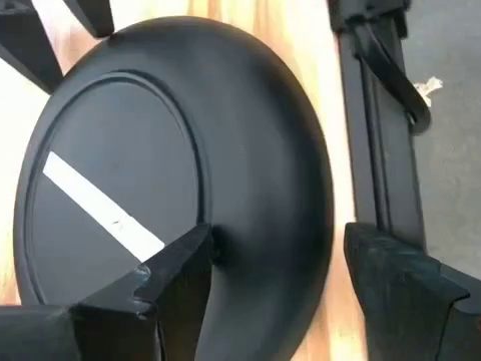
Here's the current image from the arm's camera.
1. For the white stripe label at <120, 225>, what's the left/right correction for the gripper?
Left 6.4 centimeters.
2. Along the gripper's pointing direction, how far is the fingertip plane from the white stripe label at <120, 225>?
About 2.4 centimeters.
